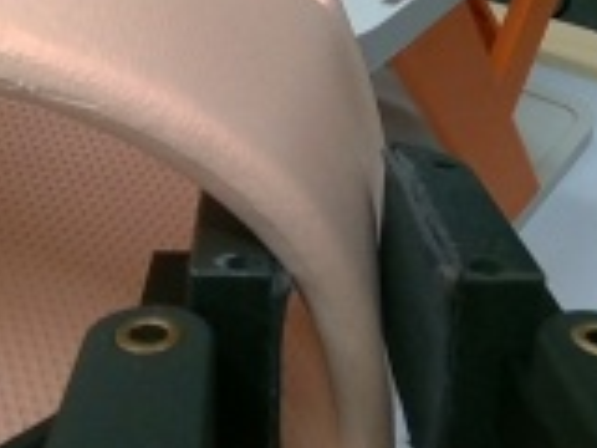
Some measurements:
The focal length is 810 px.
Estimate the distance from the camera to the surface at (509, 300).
Maybe 7.3 centimetres.
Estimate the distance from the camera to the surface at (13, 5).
Maybe 6.9 centimetres.
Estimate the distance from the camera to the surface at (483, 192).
Maybe 9.0 centimetres.
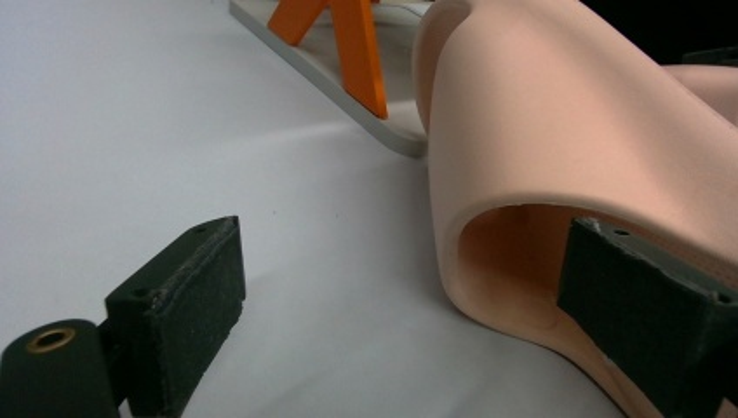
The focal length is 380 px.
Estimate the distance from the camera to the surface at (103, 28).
Maybe 26.3 centimetres.
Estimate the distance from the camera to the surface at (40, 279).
Maybe 12.5 centimetres.
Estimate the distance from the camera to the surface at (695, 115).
Maybe 11.1 centimetres.
